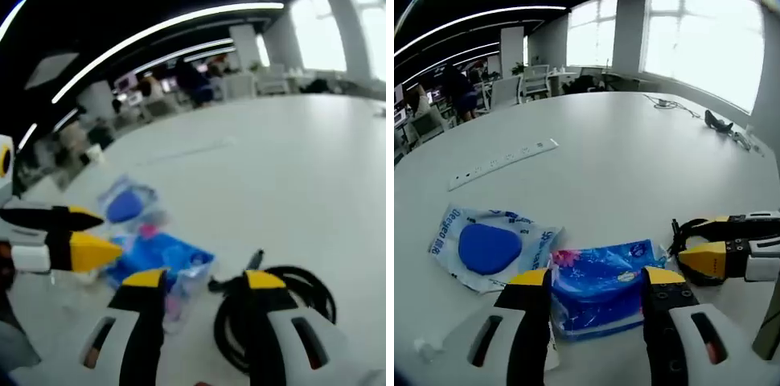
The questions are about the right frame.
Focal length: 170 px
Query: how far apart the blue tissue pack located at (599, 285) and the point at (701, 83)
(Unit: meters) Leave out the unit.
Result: 2.406
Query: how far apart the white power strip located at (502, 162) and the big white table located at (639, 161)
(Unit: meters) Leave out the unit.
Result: 0.319
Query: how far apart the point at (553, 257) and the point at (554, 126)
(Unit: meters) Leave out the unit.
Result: 0.437
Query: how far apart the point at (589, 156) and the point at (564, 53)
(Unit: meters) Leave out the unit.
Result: 4.426
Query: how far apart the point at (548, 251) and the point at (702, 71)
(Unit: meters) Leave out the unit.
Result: 2.432
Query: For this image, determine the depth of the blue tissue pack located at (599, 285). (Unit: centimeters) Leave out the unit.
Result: 15.6
